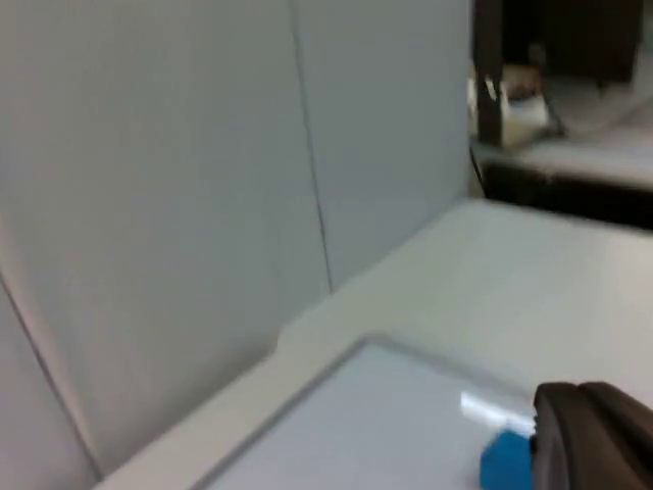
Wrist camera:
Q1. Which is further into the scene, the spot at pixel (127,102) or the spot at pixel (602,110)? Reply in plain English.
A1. the spot at pixel (602,110)

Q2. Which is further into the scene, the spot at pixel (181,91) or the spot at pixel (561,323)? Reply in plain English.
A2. the spot at pixel (561,323)

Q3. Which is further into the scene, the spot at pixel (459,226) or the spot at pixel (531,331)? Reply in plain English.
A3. the spot at pixel (459,226)

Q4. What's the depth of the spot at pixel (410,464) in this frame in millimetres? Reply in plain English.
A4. Depth: 619 mm.

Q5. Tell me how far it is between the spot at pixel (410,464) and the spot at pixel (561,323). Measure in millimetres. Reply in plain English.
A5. Somewhere around 310 mm.

